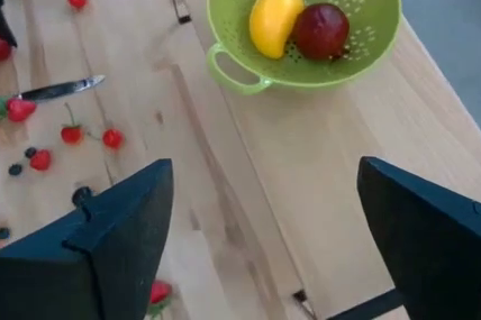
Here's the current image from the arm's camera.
<question>Would shoving the red fruit near (320, 33) rightward bring it closer to the middle of the picture?</question>
<answer>no</answer>
<question>Looking at this photo directly, which side of the picture is the red fruit near (320, 33) on, left or right?</question>
<answer>right</answer>
